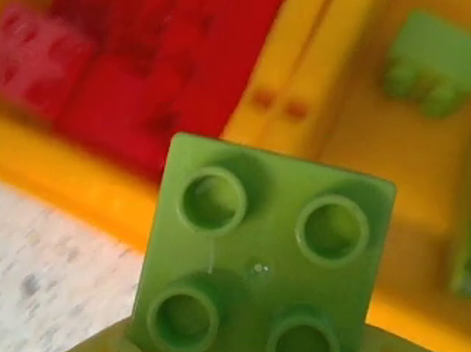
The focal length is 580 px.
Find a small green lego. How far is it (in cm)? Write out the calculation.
Location: (265, 241)
Opposite edges: (151, 239), (370, 294)
Span in pixels = √((370 - 151)² + (294 - 239)²) = 226 px
Actual span ≈ 3.2 cm
Distance = focal length × actual span / span in pixels = 580 × 3.2 / 226 = 8.2 cm
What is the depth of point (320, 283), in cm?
8.2
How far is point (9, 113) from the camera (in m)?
0.21
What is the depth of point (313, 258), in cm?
7.9
